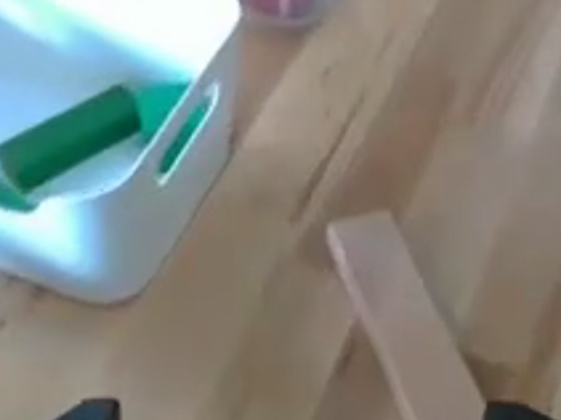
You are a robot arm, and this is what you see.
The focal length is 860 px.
more remote of the spot at pixel (381, 17) and the spot at pixel (269, 402): the spot at pixel (381, 17)
estimated depth of the tan plank @ (405, 336): 35.6 cm
the spot at pixel (245, 299) camera distance: 38.2 cm
